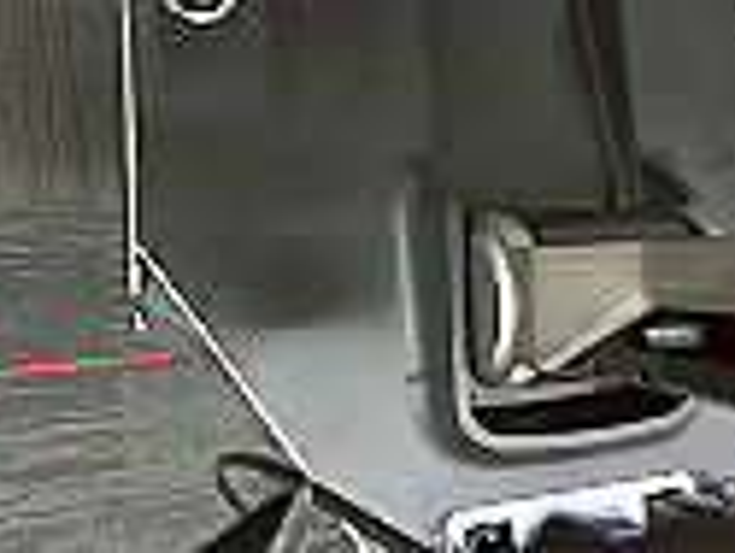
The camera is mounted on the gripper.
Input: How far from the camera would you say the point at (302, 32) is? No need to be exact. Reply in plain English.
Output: About 422 mm from the camera.
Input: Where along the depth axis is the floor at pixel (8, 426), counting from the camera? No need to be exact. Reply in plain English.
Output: Roughly 630 mm.
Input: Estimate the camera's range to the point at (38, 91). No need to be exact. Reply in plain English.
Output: Looks like 618 mm.
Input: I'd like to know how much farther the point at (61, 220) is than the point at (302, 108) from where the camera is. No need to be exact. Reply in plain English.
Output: The point at (61, 220) is 213 mm farther back.
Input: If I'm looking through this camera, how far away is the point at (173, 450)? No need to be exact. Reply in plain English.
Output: That's 673 mm.
